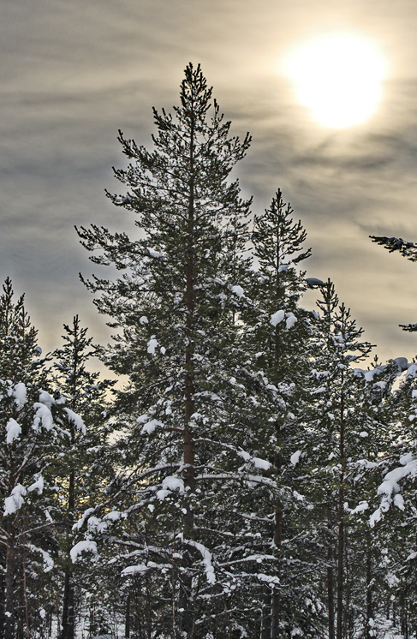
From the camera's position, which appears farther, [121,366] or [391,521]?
[121,366]

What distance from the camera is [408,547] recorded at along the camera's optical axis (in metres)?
20.5

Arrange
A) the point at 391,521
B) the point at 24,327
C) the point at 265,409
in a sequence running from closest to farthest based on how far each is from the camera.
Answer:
the point at 391,521
the point at 265,409
the point at 24,327

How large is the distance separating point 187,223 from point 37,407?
702 centimetres

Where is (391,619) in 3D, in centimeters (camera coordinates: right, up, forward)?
(1213, -1983, 3833)

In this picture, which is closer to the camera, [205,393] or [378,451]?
[205,393]

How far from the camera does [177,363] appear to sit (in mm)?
14955

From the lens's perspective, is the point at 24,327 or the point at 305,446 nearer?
the point at 305,446

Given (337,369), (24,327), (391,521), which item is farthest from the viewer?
(24,327)

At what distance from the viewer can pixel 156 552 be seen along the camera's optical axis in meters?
14.2

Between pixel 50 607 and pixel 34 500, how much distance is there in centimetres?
582

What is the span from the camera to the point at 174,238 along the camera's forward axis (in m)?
14.7

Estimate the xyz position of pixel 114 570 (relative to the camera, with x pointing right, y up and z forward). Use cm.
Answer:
(-242, -647, 1519)

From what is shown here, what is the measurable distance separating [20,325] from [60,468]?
527cm

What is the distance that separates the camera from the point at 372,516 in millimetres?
9145

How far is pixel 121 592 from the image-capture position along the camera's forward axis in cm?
1469

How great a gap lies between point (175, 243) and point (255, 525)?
924 cm

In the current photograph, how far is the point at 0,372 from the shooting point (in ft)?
59.9

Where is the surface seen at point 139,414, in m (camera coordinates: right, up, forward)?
(-1.83, -2.54, 15.69)

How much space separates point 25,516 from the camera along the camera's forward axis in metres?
16.8

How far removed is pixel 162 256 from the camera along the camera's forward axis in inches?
619

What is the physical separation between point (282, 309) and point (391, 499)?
8676 millimetres

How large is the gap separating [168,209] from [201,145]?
7.07 feet
